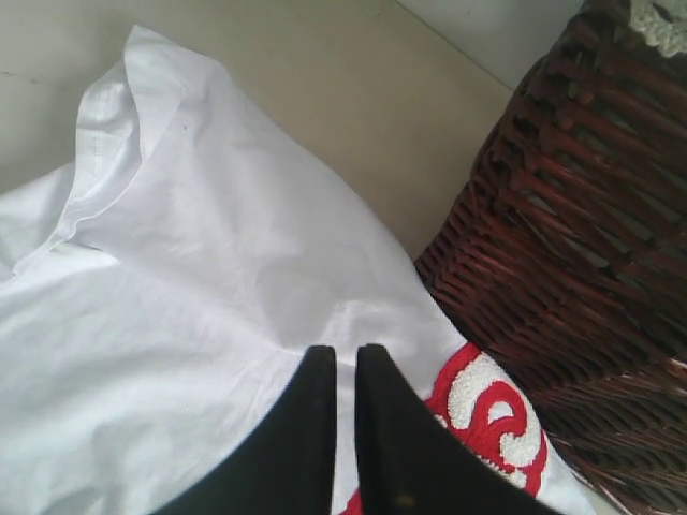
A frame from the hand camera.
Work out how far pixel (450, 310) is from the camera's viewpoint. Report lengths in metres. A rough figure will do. About 0.35 metres.
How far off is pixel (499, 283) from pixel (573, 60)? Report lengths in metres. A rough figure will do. About 0.14 metres.
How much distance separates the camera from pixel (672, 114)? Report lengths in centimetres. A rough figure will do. About 16 centimetres.
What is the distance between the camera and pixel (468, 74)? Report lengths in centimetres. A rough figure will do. About 55 centimetres.
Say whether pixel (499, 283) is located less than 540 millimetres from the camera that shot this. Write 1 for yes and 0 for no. 1
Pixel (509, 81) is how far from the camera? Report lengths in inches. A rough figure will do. About 22 inches.
